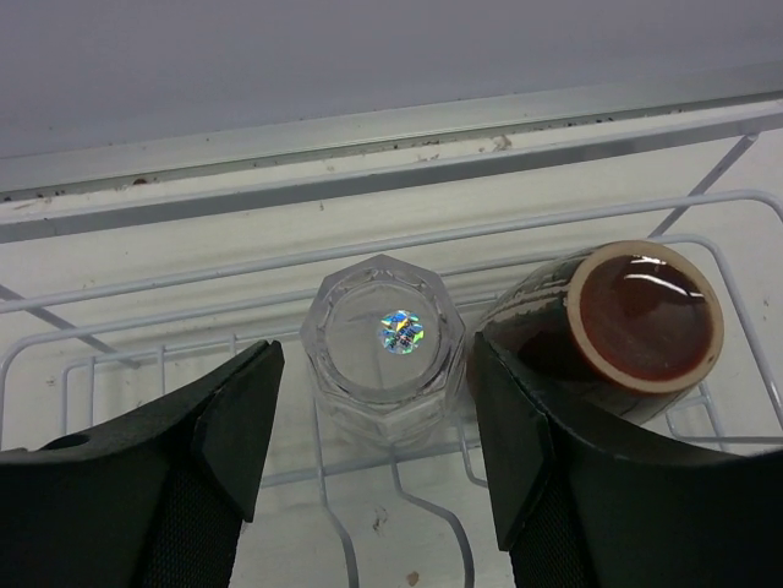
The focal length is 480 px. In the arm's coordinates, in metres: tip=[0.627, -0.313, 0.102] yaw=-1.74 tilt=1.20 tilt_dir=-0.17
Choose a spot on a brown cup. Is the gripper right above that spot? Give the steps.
Brown cup: pixel (618, 321)
Going straight down, the gripper lands at: (372, 376)
Error right in the picture ~ 0.065 m
Error up in the picture ~ 0.008 m
Picture right, in the arm's axes = (cos(yaw), sin(yaw)) = (cos(-1.74), sin(-1.74)) = (-0.168, -0.986)
Picture up, in the arm's axes = (-sin(yaw), cos(yaw)) = (0.986, -0.168)
Move = error right * picture right + error up * picture up = 0.065 * (-0.168, -0.986) + 0.008 * (0.986, -0.168) = (-0.003, -0.065) m
Target = tip + move = (0.627, -0.313) + (-0.003, -0.065) = (0.624, -0.378) m
Distance to move = sqrt((-0.003)**2 + (-0.065)**2) = 0.065 m
Lined up (within 0.02 m)? 0.065 >= 0.02, so no
